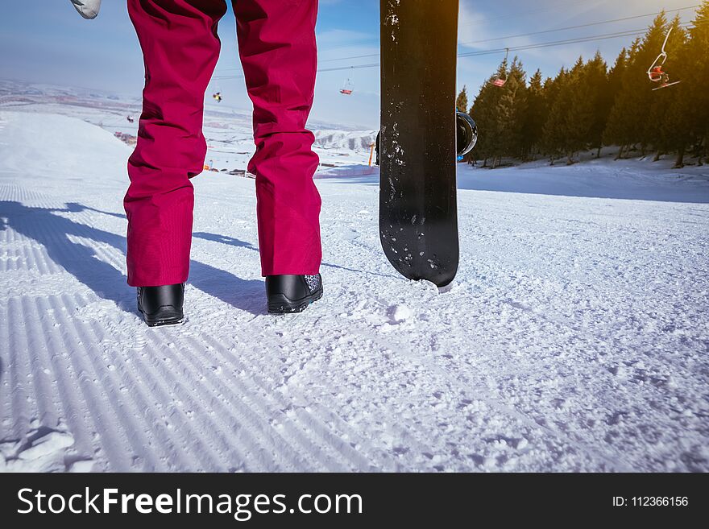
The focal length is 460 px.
* **distance from camera to the black snow boot at pixel 292,292:** 1.4m
* **object length the snowboard binding:** 0.4m
* **distance between the black snow boot at pixel 292,292 and the snowboard binding at pixel 460,136:** 0.8m
* **width (the black snow boot at pixel 292,292):** 0.1m
* **farther target (the boot sole at pixel 292,304, the snowboard binding):** the snowboard binding
